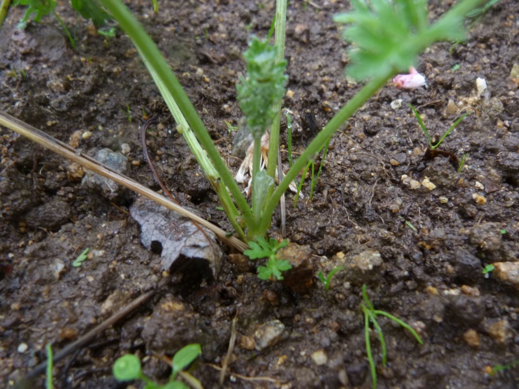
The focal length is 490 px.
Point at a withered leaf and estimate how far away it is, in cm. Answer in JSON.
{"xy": [174, 235], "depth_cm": 15.6}
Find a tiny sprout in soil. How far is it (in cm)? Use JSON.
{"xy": [427, 131], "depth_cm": 18.1}
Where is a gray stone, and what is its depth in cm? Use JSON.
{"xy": [104, 181], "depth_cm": 16.5}
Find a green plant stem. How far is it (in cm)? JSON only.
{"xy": [198, 152], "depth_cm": 16.2}
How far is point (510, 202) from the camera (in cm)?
16.3
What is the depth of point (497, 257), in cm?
15.1
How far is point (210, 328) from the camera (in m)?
0.144
